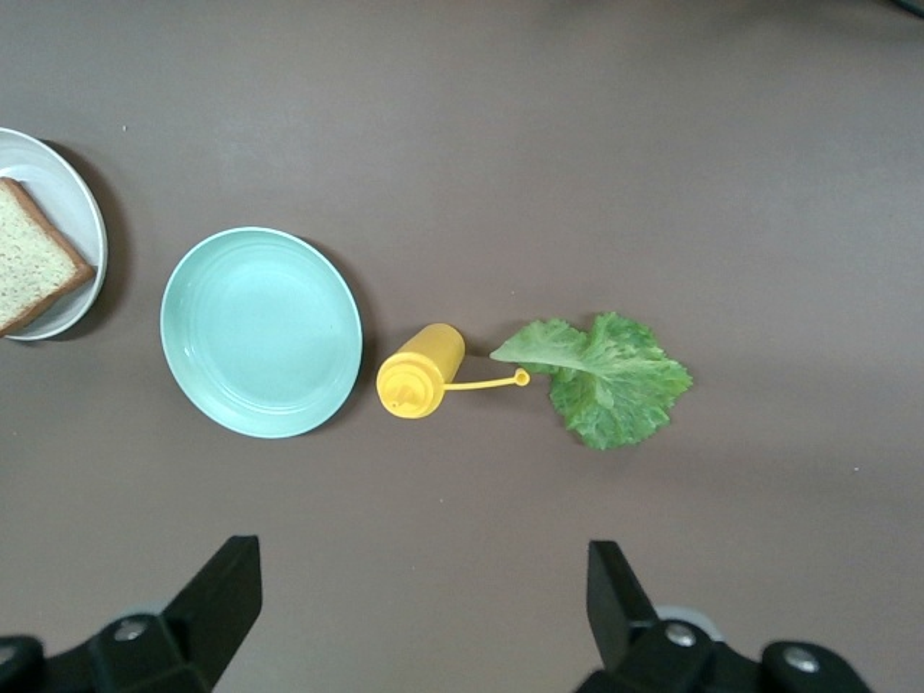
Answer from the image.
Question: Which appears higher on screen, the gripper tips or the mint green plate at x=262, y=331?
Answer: The mint green plate at x=262, y=331

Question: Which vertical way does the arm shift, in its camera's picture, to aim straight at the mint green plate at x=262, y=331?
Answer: Up

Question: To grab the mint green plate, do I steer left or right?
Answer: Left

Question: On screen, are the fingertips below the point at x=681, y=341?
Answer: Yes

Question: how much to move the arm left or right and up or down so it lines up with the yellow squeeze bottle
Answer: Left by 2.1 cm / up by 1.7 cm

